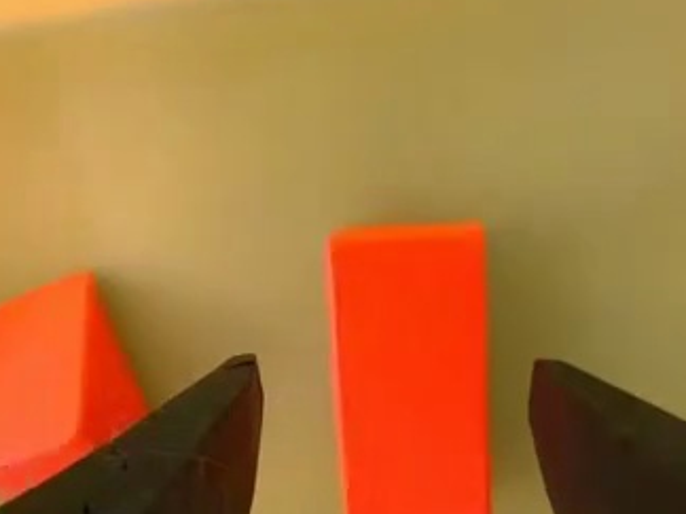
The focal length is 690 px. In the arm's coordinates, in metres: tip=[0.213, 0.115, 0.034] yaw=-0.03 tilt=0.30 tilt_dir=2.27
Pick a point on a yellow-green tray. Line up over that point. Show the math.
Yellow-green tray: pixel (648, 113)
Going straight down, the gripper lands at: (407, 367)
Error right in the image ~ 0.042 m
Error up in the image ~ 0.045 m
Image right, in the arm's axes = (cos(yaw), sin(yaw)) = (cos(-0.03), sin(-0.03)) = (1.000, -0.030)
Image up, in the arm's axes = (-sin(yaw), cos(yaw)) = (0.030, 1.000)
Move = error right * image right + error up * image up = 0.042 * (1.000, -0.030) + 0.045 * (0.030, 1.000) = (0.043, 0.044) m
Goal = tip + move = (0.213, 0.115) + (0.043, 0.044) = (0.256, 0.159) m
Length of the move = sqrt(0.043**2 + 0.044**2) = 0.062 m
Lined up before moving (within 0.02 m)? 0.062 >= 0.02, so no
